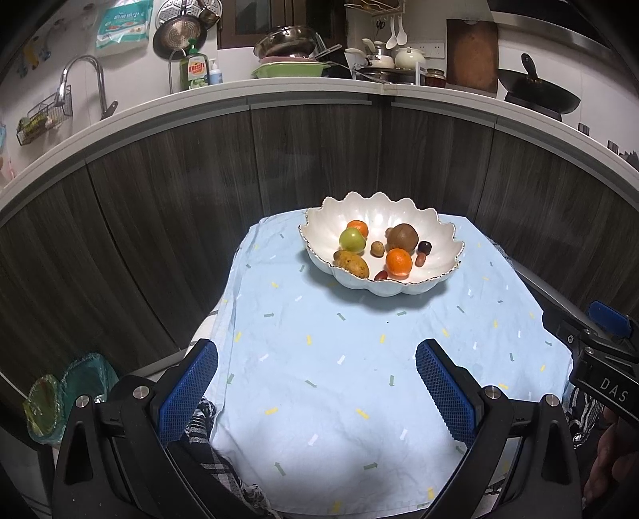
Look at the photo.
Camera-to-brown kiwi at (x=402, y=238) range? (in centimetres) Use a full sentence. Looking through the camera, the brown kiwi at (x=402, y=238) is about 40.6 centimeters away.
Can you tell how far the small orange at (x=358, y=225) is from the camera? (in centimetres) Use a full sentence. The small orange at (x=358, y=225) is at a depth of 45.3 centimeters.
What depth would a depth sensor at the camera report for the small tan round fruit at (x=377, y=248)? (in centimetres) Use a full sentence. The camera's distance to the small tan round fruit at (x=377, y=248) comes out to 42.3 centimeters.
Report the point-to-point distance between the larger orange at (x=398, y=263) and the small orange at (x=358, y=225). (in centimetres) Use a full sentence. The actual distance between the larger orange at (x=398, y=263) and the small orange at (x=358, y=225) is close to 12.1 centimeters.
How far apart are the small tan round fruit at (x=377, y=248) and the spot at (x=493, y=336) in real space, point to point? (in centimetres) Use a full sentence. The vector from the small tan round fruit at (x=377, y=248) to the spot at (x=493, y=336) has a length of 24.8 centimeters.
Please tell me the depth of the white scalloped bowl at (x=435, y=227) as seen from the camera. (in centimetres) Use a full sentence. The camera is separated from the white scalloped bowl at (x=435, y=227) by 43.5 centimeters.
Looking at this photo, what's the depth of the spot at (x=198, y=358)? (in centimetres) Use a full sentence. The estimated depth of the spot at (x=198, y=358) from the camera is 8.7 centimeters.
